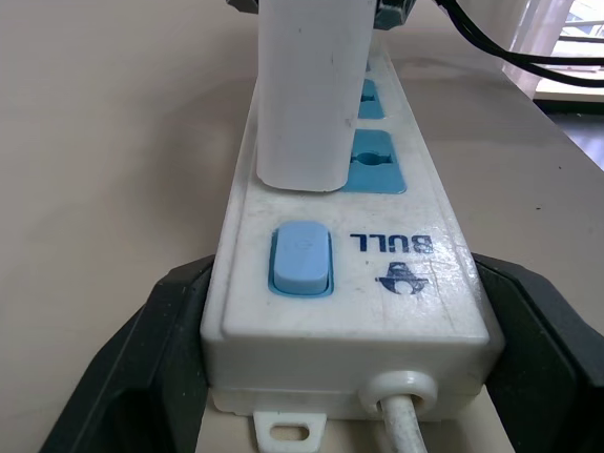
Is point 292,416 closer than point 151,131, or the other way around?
point 292,416

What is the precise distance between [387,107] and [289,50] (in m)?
0.07

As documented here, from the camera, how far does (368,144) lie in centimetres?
12.2

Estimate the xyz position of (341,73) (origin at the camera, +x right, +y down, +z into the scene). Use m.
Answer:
(0.008, -0.031, 0.085)

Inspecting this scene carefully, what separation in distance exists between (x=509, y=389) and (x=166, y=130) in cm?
16.2

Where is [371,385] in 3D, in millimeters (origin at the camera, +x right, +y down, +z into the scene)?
(14, 32, 82)

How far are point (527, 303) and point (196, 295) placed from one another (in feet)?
0.20

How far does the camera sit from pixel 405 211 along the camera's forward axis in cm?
10.1

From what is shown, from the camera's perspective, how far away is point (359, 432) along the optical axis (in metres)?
0.09

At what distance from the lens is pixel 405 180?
4.35 inches

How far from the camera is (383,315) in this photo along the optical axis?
78mm

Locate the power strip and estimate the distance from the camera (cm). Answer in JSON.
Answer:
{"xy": [381, 268], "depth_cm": 8.7}

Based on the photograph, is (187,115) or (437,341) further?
(187,115)

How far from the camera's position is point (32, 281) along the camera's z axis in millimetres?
115

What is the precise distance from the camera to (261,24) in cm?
8.0

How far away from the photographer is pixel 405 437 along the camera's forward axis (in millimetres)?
76

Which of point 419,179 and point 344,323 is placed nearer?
point 344,323

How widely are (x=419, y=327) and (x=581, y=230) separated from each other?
0.347 ft
